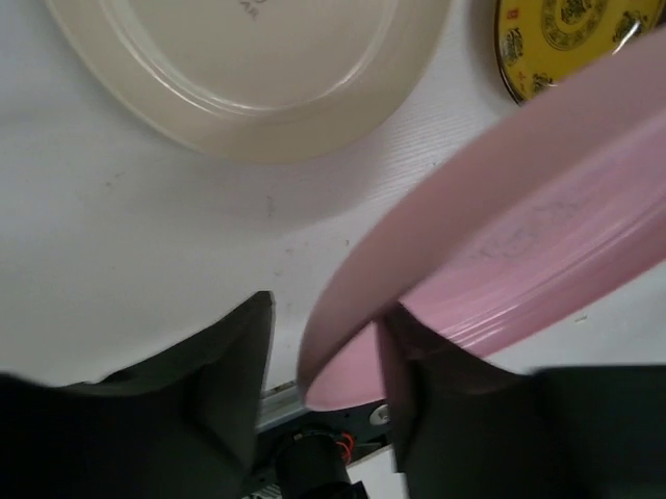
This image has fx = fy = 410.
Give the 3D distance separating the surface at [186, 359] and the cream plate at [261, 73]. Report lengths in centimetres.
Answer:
18.7 centimetres or so.
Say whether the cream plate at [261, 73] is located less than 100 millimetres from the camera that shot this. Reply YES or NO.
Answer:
NO
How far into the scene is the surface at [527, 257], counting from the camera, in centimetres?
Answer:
It's roughly 18.5 centimetres from the lens.
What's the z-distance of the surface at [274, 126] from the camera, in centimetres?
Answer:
23.8 centimetres or so.
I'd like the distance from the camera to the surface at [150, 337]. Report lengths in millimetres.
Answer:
It's 288 millimetres away.
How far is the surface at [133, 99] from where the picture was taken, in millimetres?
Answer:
200 millimetres.
